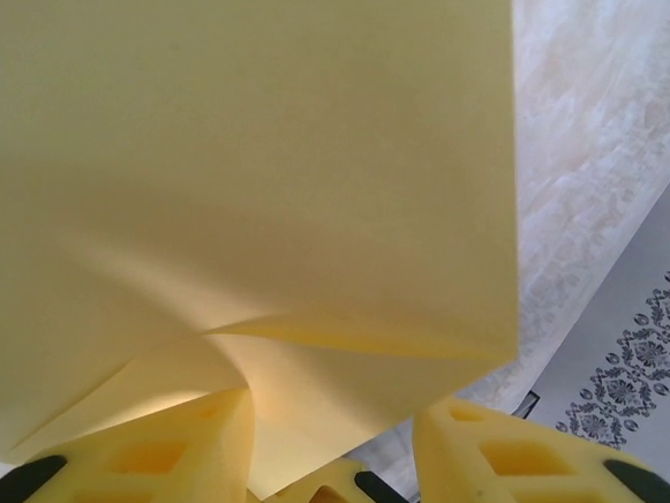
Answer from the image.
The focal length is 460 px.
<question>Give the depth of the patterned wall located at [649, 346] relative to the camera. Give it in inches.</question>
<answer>21.0in</answer>
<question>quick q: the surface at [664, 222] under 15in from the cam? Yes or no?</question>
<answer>no</answer>
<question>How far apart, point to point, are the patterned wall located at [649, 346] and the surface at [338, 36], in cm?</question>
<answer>60.4cm</answer>
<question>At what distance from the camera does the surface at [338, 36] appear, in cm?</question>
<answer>8.1cm</answer>
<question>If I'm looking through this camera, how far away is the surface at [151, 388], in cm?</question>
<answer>9.6cm</answer>
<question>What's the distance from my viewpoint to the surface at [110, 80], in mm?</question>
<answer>60mm</answer>
